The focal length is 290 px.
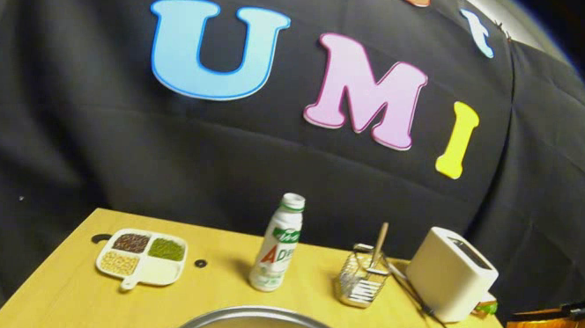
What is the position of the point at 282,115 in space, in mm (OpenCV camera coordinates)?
(-20, -138, 705)

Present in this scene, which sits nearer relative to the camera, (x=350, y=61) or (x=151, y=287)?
(x=151, y=287)

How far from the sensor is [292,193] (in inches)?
29.80

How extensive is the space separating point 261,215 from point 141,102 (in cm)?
45.1

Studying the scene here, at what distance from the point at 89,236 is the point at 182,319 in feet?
1.008

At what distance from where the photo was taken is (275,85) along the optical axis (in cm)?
68.2

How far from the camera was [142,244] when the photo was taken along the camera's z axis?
0.469m

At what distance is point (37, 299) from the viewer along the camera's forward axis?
0.238m

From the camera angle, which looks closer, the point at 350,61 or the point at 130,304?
the point at 130,304

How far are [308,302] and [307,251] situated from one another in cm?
22.4

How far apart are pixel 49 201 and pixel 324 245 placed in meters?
0.796

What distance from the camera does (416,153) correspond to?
0.855 metres

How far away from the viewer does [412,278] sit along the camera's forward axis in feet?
2.140

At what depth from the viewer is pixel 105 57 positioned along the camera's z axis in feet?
1.711

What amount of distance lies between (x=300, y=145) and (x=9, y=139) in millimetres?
761

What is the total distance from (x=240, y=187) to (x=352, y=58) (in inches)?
20.02

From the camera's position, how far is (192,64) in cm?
60.6

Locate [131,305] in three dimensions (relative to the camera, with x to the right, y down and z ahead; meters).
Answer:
(-0.233, 0.239, 0.320)

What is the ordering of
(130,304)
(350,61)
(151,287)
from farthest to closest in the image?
1. (350,61)
2. (151,287)
3. (130,304)

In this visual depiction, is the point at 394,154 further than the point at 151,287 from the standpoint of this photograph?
Yes

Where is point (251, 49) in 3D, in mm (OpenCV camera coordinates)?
(-74, -322, 641)

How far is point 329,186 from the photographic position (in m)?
0.785

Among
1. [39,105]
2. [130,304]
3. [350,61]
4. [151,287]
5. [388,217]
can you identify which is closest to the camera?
[130,304]
